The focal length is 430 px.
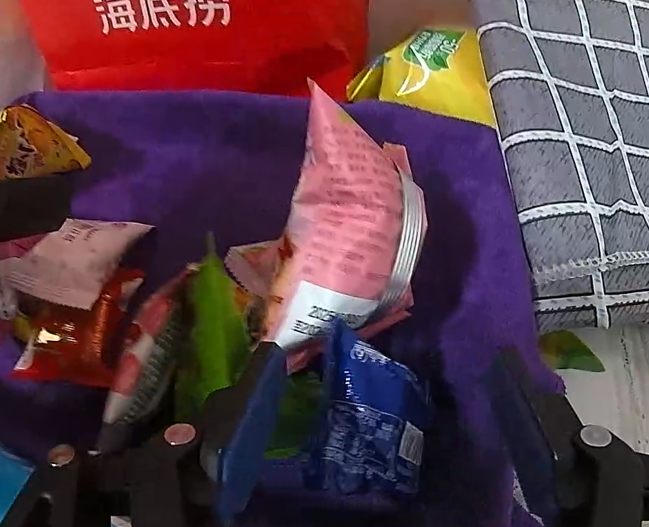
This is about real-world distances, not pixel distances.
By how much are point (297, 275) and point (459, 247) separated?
80mm

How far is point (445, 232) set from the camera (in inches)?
7.31

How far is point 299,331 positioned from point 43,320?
4.74 inches

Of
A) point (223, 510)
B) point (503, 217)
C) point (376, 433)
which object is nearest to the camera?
point (223, 510)

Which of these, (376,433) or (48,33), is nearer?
(376,433)

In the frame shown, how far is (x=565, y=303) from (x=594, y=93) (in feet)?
0.430

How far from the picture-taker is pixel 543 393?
0.081m

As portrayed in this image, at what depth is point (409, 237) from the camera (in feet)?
0.439

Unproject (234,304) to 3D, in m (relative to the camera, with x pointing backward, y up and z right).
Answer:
(-0.127, -0.012, -0.028)

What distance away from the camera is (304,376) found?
0.135 metres

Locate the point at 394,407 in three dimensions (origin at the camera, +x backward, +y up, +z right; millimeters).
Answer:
(-124, -44, 20)

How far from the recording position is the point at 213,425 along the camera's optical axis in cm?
8.1

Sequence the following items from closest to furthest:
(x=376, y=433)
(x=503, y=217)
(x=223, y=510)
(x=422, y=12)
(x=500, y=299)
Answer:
(x=223, y=510) → (x=376, y=433) → (x=500, y=299) → (x=503, y=217) → (x=422, y=12)

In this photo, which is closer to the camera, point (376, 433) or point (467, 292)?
point (376, 433)

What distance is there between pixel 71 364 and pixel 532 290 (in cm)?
19.5

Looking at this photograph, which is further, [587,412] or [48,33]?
[48,33]

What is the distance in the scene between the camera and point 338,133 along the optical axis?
13.2cm

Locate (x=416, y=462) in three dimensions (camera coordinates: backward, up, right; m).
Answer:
(-0.126, -0.065, 0.028)

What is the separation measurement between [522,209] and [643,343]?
9.8 centimetres

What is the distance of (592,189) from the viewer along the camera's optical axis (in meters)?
0.170

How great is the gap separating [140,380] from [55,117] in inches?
9.15

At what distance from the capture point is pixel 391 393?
4.92 inches

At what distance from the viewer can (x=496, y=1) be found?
20.6 centimetres
